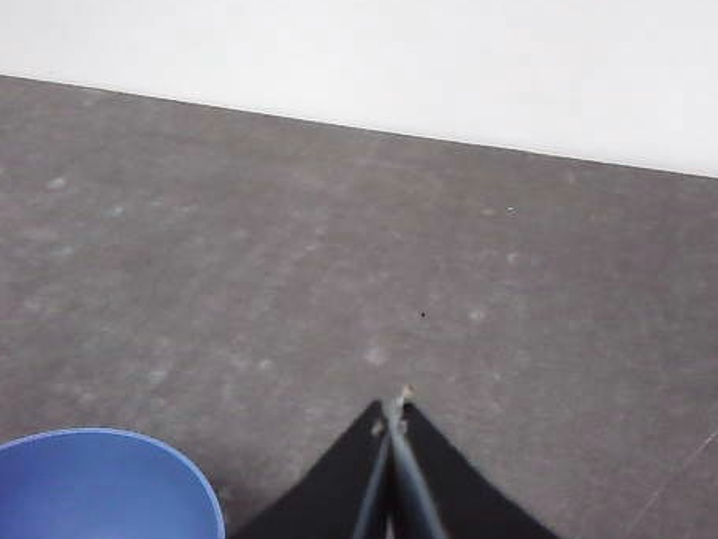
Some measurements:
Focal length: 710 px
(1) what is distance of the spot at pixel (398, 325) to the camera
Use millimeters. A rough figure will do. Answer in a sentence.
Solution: The spot at pixel (398, 325) sits 525 mm from the camera.
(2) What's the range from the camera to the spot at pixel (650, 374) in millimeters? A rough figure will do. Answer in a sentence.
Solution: In this image, the depth of the spot at pixel (650, 374) is roughly 482 mm.
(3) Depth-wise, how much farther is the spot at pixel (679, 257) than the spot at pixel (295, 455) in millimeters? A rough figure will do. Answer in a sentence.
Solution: The depth of the spot at pixel (679, 257) exceeds that of the spot at pixel (295, 455) by 166 mm.
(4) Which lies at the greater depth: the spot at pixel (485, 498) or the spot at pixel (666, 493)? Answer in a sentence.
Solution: Of the two, the spot at pixel (485, 498) and the spot at pixel (666, 493), the farther is the spot at pixel (666, 493).
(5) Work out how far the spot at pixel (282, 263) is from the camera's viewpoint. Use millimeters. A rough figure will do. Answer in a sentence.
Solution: The range from the camera to the spot at pixel (282, 263) is 585 mm.
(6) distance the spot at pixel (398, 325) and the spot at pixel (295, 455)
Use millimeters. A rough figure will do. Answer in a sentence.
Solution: The straight-line distance between the spot at pixel (398, 325) and the spot at pixel (295, 455) is 137 mm.
